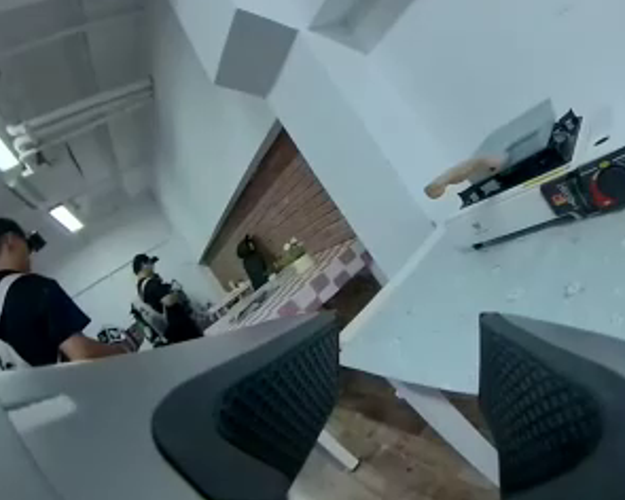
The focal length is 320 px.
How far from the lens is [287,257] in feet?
5.927

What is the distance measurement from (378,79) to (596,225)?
0.820 m

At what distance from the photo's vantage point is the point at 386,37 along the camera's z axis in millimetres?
805

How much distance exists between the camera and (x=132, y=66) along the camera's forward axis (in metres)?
2.594

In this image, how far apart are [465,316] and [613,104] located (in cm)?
42.7

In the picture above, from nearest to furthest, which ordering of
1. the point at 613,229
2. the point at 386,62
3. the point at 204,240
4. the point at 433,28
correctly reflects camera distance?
1. the point at 613,229
2. the point at 433,28
3. the point at 386,62
4. the point at 204,240

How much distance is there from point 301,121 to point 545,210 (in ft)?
3.020

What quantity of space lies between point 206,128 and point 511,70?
1954mm

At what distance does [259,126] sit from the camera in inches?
59.40

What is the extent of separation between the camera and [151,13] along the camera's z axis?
194.6 cm

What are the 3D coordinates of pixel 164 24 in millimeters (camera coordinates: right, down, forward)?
(-1113, -1438, 1841)

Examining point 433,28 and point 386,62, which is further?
point 386,62

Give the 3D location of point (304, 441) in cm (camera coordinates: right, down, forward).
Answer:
(-0.5, 6.5, 10.8)

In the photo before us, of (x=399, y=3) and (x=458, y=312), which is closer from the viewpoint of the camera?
(x=458, y=312)

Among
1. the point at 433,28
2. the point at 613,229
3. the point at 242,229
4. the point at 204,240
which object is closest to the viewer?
the point at 613,229

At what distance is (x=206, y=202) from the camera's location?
9.964ft

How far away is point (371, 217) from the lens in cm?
110.8

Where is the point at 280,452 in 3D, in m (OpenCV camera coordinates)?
(-0.012, 0.063, 0.099)

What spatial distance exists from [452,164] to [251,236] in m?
2.273

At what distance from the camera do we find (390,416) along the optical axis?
1.484 meters

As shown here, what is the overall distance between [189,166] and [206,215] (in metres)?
0.578

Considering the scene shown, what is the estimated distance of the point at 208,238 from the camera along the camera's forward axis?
151.40 inches

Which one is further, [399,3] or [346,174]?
[346,174]
